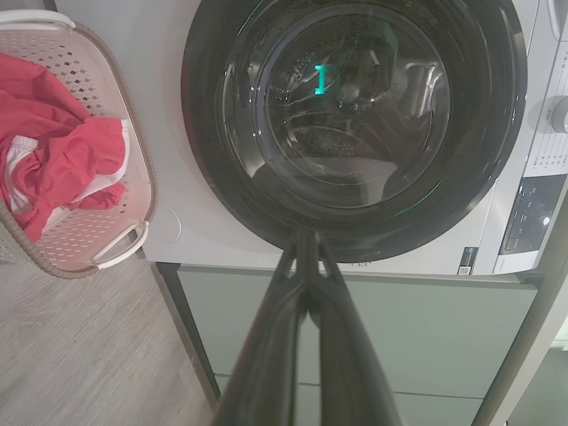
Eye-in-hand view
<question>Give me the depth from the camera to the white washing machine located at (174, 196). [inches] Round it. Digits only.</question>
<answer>24</answer>
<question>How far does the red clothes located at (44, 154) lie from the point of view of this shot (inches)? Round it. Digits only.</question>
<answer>16</answer>
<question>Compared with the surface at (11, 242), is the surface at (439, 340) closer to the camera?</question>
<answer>no</answer>
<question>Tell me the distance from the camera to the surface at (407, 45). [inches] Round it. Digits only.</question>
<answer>16</answer>
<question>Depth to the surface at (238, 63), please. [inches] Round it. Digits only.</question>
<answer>17</answer>
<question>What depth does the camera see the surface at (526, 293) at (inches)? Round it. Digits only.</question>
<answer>21</answer>
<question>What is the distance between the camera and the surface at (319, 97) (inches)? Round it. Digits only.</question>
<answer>19</answer>
